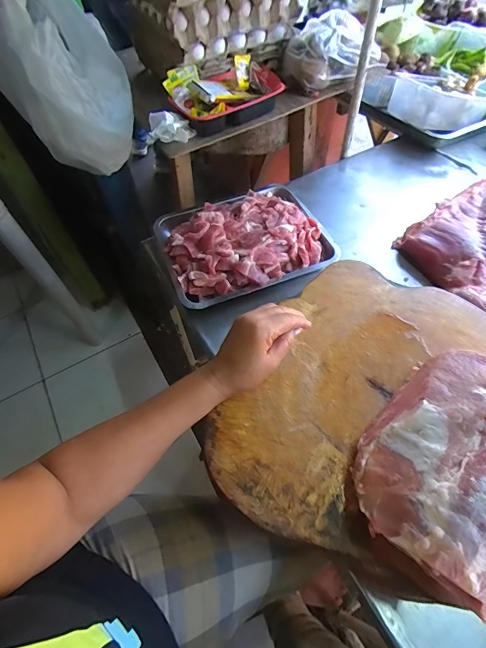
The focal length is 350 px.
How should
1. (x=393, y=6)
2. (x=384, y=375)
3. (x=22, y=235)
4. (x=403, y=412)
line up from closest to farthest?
(x=403, y=412)
(x=384, y=375)
(x=22, y=235)
(x=393, y=6)

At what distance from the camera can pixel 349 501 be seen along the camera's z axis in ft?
1.191

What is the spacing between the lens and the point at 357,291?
1.703 ft

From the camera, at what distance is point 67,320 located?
1.382 metres

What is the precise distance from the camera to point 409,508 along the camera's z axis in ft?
0.993

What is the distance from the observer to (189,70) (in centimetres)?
70.2

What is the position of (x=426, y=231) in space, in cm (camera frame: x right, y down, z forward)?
(34.4, -17.2, 65.3)

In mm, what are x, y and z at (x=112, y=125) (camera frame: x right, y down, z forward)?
(-260, -396, 697)

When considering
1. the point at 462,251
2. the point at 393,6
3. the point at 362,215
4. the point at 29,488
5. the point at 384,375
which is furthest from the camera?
the point at 393,6

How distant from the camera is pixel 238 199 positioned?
718mm

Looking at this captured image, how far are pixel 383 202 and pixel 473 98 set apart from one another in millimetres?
368

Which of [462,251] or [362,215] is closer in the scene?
[462,251]

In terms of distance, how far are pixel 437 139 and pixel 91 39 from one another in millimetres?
810

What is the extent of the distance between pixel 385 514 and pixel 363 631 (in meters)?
0.581

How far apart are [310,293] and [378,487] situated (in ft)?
0.923

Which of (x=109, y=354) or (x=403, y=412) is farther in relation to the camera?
(x=109, y=354)

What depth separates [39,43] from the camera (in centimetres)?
58.7

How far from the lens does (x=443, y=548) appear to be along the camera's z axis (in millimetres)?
280

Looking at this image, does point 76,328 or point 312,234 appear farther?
point 76,328

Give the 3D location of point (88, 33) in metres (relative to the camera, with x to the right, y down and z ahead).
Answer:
(-0.319, -0.600, 0.721)

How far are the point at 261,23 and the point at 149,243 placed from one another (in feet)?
1.678

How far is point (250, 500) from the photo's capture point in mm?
368

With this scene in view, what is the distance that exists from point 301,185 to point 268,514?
2.290ft
